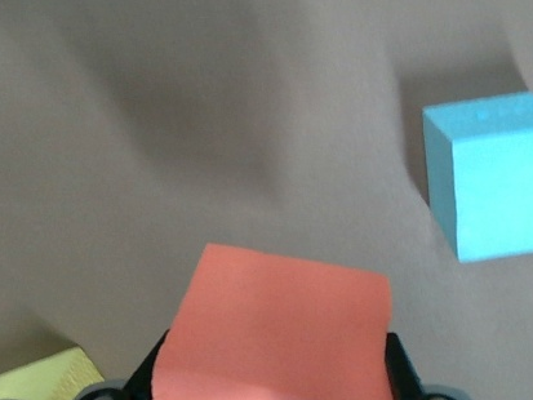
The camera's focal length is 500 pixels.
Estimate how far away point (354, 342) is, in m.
0.133
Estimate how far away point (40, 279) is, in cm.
30.1
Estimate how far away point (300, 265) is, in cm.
15.9
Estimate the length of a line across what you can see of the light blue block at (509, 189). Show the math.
Real size ≈ 8.1 cm
Endpoints: (497, 97), (519, 253)
Apparent size = √((519 - 497)² + (253 - 97)²) = 158 px
